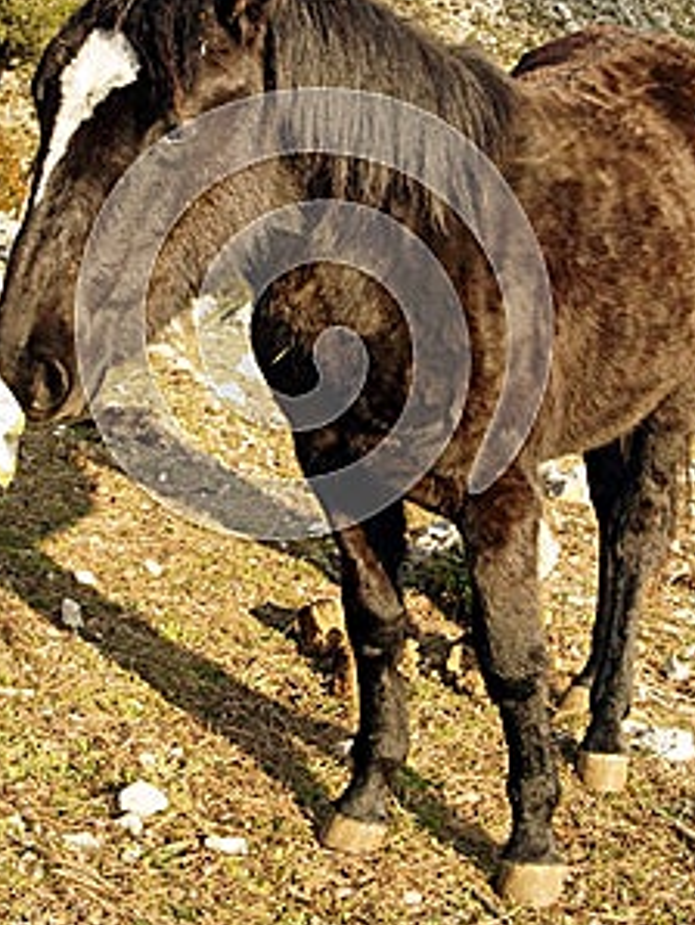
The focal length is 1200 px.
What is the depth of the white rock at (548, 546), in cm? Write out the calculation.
Endpoints: (544, 518), (544, 581)
Physical size ~ 33.2 cm
Size in the image = 581 - 518 = 63 px
Depth = focal length * physical size / size in the image = 1200 * 33.2 / 63 = 632.4 cm
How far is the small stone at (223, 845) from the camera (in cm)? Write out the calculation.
Endpoints: (203, 843), (247, 847)
Physical size ~ 14.2 cm
Size in the image = sqrt((247 - 203)**2 + (847 - 843)**2) = 44 px
Depth = focal length * physical size / size in the image = 1200 * 14.2 / 44 = 387.3 cm
